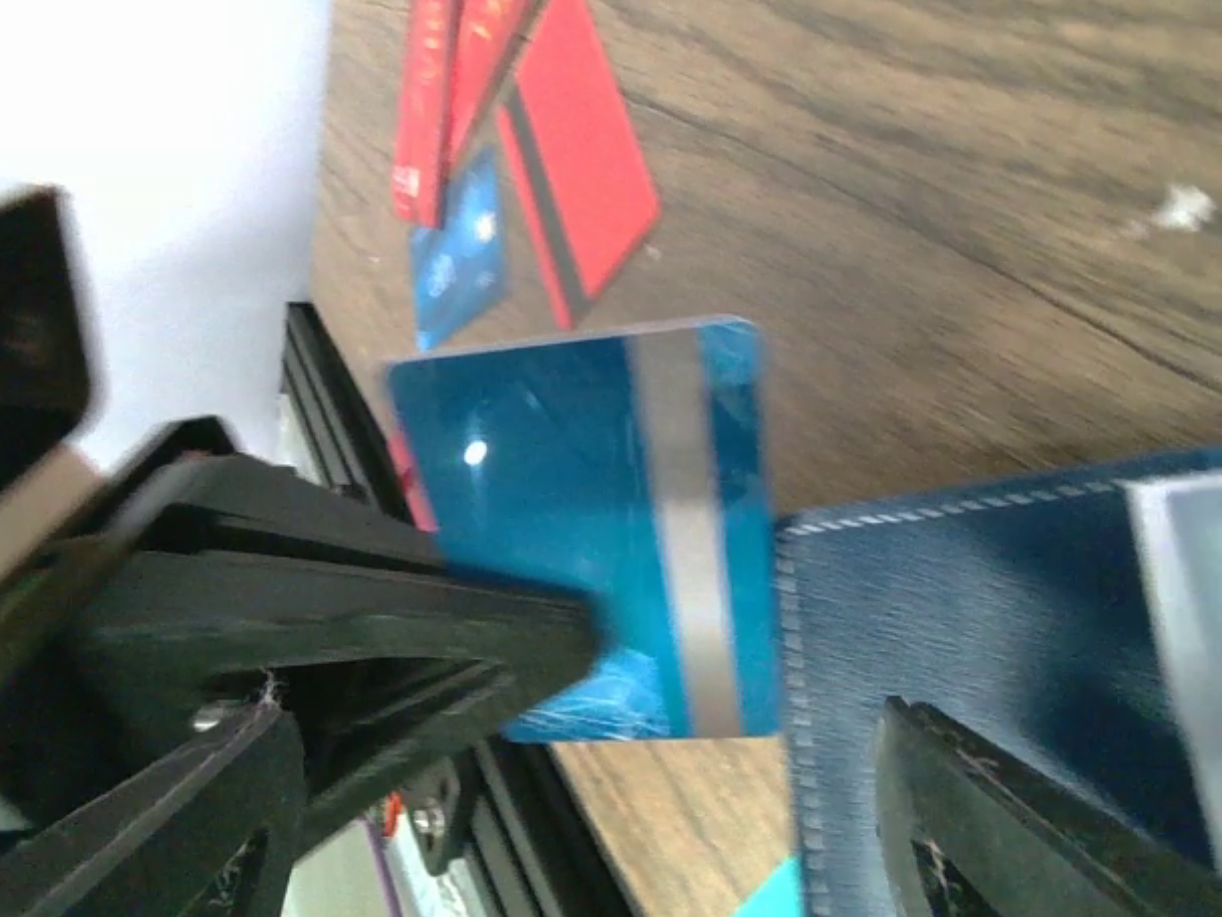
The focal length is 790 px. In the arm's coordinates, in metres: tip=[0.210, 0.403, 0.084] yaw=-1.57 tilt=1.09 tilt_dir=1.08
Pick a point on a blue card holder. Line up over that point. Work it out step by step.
Blue card holder: at (987, 602)
Where the gripper would land: (847, 694)
Offset right in the picture ≈ 0.016 m
Offset up in the picture ≈ 0.015 m
Picture right, in the arm's axes = (cos(yaw), sin(yaw)) = (cos(-1.57), sin(-1.57)) = (0.001, -1.000)
Picture up, in the arm's axes = (-sin(yaw), cos(yaw)) = (1.000, 0.001)
Move = offset right × picture right + offset up × picture up = 0.016 × (0.001, -1.000) + 0.015 × (1.000, 0.001) = (0.015, -0.016) m
Target = tip + move = (0.210, 0.403) + (0.015, -0.016) = (0.225, 0.387) m
Distance to move = √(0.015² + (-0.016)²) = 0.022 m
Lined up before moving (within 0.02 m)? 0.022 ≥ 0.02, so no
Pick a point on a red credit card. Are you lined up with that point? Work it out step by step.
Red credit card: at (571, 149)
Where the gripper would land: (847, 694)
Offset right in the picture ≈ -0.110 m
Offset up in the picture ≈ 0.122 m
Picture right, in the arm's axes = (cos(yaw), sin(yaw)) = (cos(-1.57), sin(-1.57)) = (0.001, -1.000)
Picture up, in the arm's axes = (-sin(yaw), cos(yaw)) = (1.000, 0.001)
Move = offset right × picture right + offset up × picture up = -0.110 × (0.001, -1.000) + 0.122 × (1.000, 0.001) = (0.122, 0.110) m
Target = tip + move = (0.210, 0.403) + (0.122, 0.110) = (0.332, 0.513) m
Distance to move = √(0.122² + 0.110²) = 0.164 m
Lined up (within 0.02 m)? 0.164 ≥ 0.02, so no
